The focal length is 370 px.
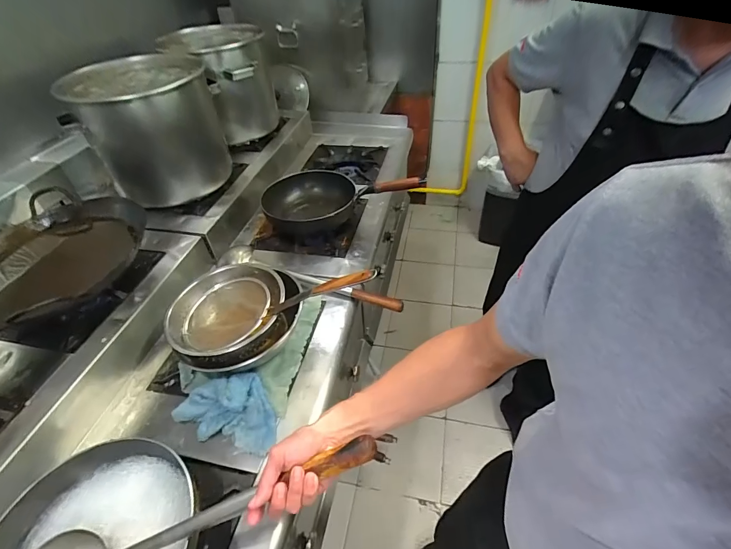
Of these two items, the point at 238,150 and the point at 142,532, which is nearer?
the point at 142,532

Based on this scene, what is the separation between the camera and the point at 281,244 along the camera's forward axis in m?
1.085

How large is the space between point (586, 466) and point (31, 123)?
5.213 feet

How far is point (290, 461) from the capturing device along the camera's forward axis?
1.436 feet

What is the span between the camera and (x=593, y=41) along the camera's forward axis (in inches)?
27.86

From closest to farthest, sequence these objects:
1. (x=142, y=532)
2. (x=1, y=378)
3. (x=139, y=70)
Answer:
(x=142, y=532)
(x=1, y=378)
(x=139, y=70)

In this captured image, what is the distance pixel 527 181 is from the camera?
0.954m

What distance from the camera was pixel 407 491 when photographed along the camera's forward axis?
4.309 ft

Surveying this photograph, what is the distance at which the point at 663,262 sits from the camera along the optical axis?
8.47 inches

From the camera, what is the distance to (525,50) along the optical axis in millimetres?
813

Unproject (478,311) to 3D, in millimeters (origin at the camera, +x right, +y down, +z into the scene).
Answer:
(584, 189, 1895)

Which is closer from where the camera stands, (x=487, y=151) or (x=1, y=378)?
(x=1, y=378)

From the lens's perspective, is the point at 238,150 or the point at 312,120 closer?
the point at 238,150

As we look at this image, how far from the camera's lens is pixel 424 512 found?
4.172 ft

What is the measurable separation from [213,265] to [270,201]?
0.258 metres

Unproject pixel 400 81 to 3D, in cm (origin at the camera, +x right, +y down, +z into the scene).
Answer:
(19.4, -107.2, 203.2)

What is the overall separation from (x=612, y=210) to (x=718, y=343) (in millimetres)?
98

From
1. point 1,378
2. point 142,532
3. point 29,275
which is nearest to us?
point 142,532

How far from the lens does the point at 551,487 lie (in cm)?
33.8

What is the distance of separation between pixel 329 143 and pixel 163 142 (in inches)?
28.14

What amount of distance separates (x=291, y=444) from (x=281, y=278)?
1.403 feet

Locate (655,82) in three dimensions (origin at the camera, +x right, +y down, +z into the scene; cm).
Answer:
(52.6, -34.9, 66.4)

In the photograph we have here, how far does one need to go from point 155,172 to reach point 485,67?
1597mm
